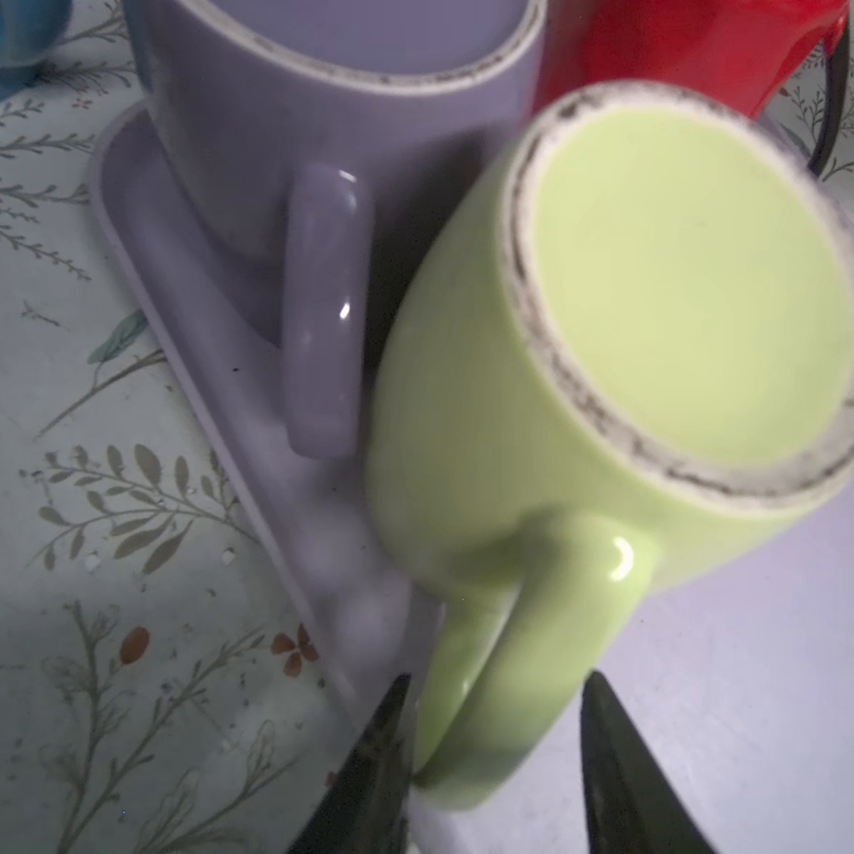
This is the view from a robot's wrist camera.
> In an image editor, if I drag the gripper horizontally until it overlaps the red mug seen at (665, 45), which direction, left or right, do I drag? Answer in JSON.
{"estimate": "right"}
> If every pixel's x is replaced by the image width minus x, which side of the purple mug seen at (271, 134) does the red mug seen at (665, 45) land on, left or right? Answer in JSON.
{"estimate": "left"}
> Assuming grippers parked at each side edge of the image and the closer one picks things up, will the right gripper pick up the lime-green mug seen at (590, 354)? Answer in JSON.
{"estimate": "yes"}
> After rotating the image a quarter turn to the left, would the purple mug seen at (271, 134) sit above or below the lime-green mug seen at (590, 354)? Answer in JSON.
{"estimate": "below"}
